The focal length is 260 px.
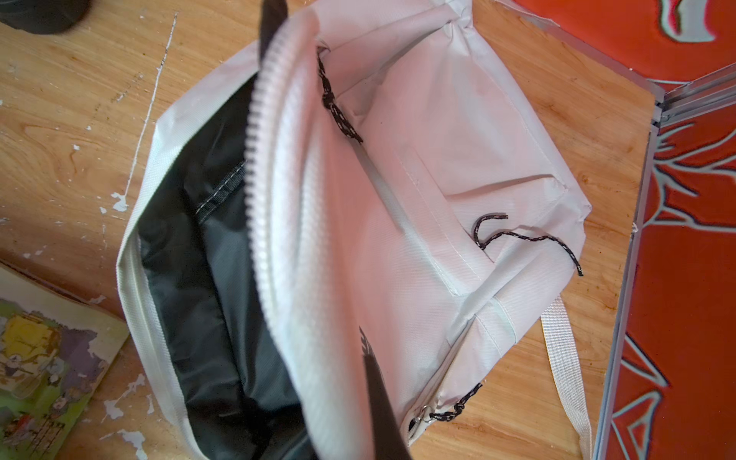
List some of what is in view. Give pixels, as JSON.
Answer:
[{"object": "illustrated book", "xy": [39, 358]}, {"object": "student bag", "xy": [438, 179]}]

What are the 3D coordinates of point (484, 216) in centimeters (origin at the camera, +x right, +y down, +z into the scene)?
(12.8, -0.5, 26.3)

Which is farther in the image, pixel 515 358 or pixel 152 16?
pixel 515 358

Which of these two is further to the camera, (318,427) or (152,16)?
(152,16)

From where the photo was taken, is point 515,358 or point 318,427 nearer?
point 318,427

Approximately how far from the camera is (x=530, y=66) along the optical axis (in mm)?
321

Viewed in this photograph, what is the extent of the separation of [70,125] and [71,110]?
13 mm

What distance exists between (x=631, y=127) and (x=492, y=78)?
233mm

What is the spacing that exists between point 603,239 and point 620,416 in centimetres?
23.4

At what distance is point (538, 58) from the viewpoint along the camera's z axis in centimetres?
32.4

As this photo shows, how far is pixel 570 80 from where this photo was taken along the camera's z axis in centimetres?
33.1

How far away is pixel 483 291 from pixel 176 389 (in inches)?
11.11

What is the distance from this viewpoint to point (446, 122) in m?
0.272

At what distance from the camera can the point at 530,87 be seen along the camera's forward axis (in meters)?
0.318

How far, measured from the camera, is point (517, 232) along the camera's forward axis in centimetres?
27.0

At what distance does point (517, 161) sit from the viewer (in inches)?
11.03

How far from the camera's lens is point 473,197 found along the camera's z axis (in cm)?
26.4

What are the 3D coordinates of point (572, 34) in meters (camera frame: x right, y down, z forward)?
(0.295, -0.242, 0.356)
